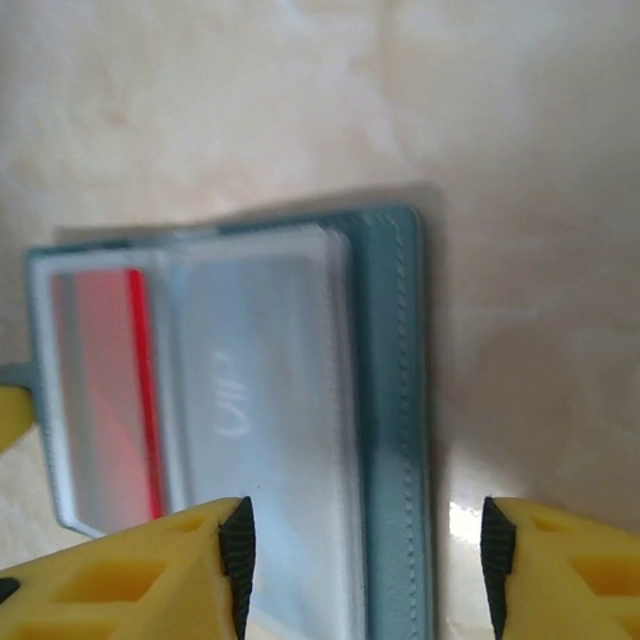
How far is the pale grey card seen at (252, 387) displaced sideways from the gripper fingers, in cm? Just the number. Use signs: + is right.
-2.7
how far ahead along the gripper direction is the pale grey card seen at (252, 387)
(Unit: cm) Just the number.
3.7
